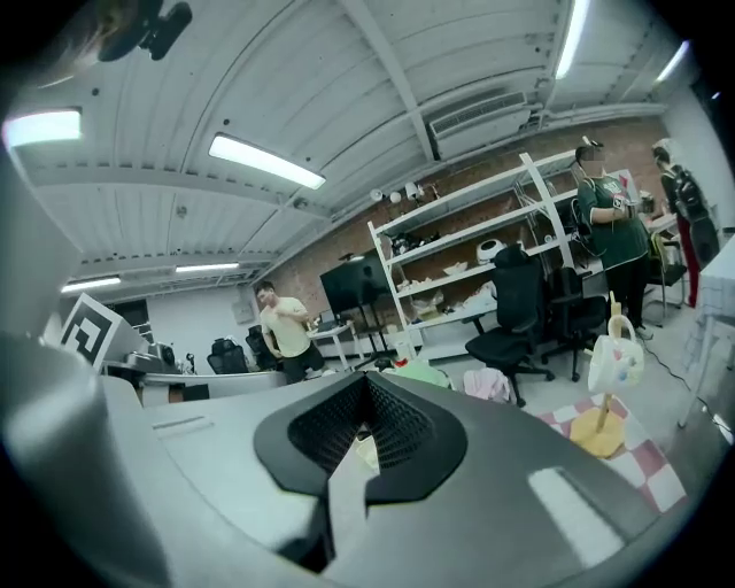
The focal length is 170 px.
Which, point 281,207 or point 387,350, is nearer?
point 281,207

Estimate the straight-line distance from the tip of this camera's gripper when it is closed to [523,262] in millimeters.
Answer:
1594

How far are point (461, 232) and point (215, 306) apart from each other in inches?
222.90

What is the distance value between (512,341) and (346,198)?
9.966ft

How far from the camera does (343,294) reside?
264.1cm

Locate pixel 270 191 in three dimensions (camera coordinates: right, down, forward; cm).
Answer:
(-132.7, -129.1, 197.5)

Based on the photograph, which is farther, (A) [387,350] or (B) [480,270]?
(A) [387,350]

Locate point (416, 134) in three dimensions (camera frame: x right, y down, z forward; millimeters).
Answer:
(601, -1934, 1740)

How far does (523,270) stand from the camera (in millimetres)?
1109

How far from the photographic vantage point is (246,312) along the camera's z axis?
176.94 inches

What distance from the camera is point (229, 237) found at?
250.7 centimetres

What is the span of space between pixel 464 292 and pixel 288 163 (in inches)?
100.32

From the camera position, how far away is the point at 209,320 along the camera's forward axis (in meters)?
3.557

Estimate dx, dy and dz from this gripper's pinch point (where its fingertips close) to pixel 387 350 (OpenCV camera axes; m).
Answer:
(0.300, 0.954, 2.513)

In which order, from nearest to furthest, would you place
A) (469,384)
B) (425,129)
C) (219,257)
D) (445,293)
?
(469,384) < (425,129) < (445,293) < (219,257)

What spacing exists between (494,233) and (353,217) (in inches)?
87.41

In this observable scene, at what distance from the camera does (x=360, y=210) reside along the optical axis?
277.1 cm

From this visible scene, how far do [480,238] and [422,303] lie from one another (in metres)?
1.213

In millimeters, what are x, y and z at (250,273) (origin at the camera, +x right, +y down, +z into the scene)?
(-3432, -379, 4462)

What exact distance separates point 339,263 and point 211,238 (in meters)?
2.318

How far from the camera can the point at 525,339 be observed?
0.980 meters

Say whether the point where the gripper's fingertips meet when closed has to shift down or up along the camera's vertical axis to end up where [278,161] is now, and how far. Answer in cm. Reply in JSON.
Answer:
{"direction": "up", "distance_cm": 115.0}

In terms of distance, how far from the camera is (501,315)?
4.339 ft

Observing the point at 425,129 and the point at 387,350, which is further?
the point at 387,350

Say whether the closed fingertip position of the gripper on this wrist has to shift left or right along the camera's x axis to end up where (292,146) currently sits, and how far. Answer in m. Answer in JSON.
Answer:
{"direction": "left", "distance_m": 0.802}

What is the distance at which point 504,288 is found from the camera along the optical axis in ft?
4.289

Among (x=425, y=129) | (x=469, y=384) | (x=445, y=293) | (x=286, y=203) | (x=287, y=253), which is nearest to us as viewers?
(x=469, y=384)
